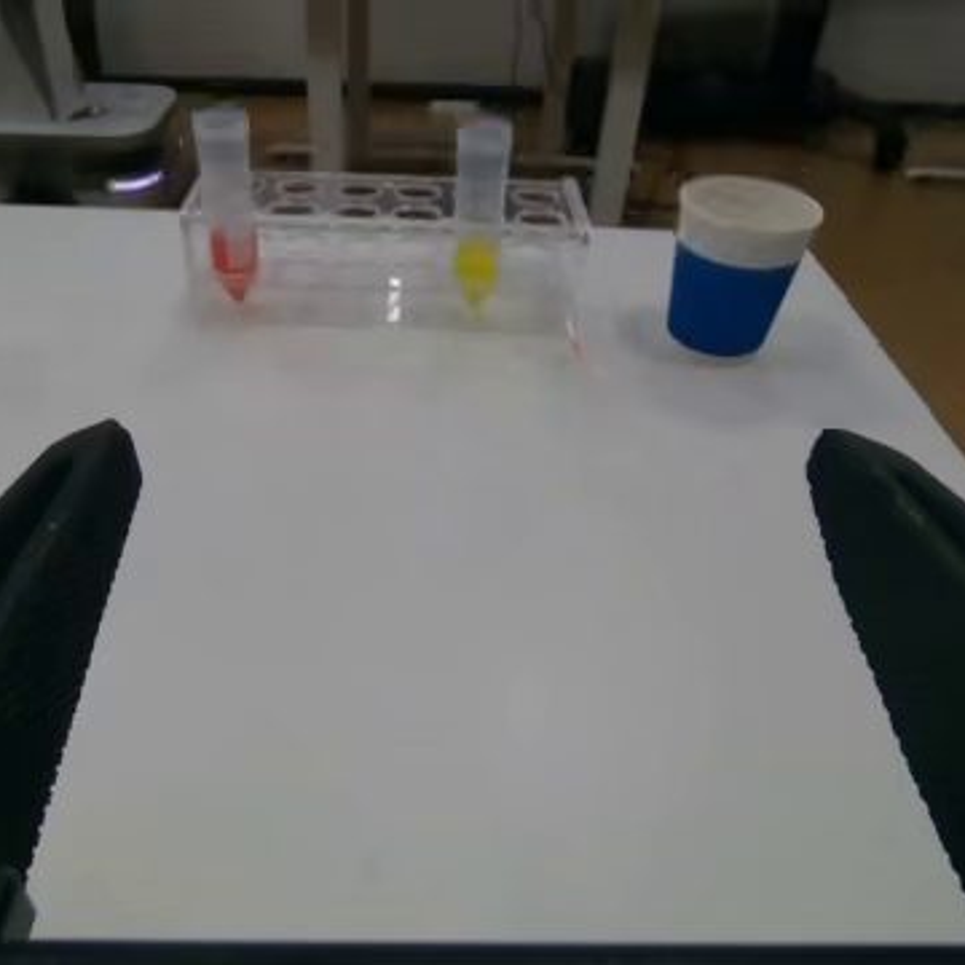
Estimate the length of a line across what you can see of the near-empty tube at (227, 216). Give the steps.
Actual span: about 11.3 cm
Edge pixels: (219, 107), (234, 300)
Apparent span = sqrt((234 - 219)^2 + (300 - 107)^2) = 194 px
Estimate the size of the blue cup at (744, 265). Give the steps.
Actual span: about 10.4 cm
Edge pixels: (734, 357), (754, 181)
Apparent span = sqrt((754 - 734)^2 + (357 - 181)^2) = 177 px
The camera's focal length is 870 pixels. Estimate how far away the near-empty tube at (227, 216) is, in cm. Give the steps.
Depth = focal length * actual span / apparent span = 870 * 11.3 / 194 = 50.7 cm
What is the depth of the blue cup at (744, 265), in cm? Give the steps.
Depth = focal length * actual span / apparent span = 870 * 10.4 / 177 = 51.1 cm
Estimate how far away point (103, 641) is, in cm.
35.7
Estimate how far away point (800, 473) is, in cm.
45.3
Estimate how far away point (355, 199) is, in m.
0.561
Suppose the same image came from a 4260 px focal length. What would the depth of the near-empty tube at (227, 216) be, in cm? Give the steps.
Depth = focal length * actual span / apparent span = 4260 * 11.3 / 194 = 248.1 cm
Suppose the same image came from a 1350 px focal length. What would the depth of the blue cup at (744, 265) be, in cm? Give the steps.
Depth = focal length * actual span / apparent span = 1350 * 10.4 / 177 = 79.3 cm
